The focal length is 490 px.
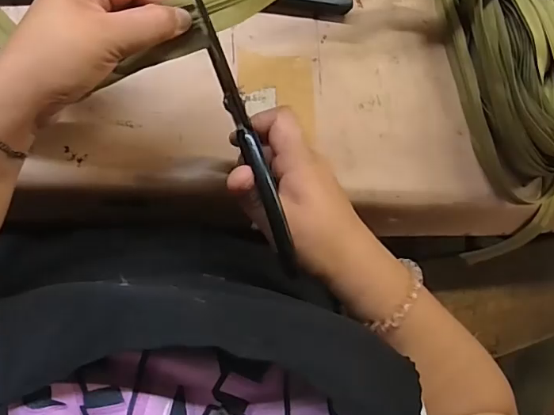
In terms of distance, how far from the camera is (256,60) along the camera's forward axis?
423 millimetres

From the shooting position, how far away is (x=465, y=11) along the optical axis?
0.462 metres

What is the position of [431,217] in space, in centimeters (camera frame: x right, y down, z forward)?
(16.4, 1.2, 49.5)

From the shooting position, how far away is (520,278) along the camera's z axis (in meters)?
0.802

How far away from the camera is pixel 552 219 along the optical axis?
0.558 meters

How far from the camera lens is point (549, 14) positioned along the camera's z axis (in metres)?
0.415

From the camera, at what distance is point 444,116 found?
1.600 ft

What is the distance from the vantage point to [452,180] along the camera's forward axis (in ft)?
1.602

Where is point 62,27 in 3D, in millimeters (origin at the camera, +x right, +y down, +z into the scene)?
(-110, -95, 226)

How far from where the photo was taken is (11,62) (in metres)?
0.220

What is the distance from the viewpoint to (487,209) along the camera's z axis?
1.679 feet
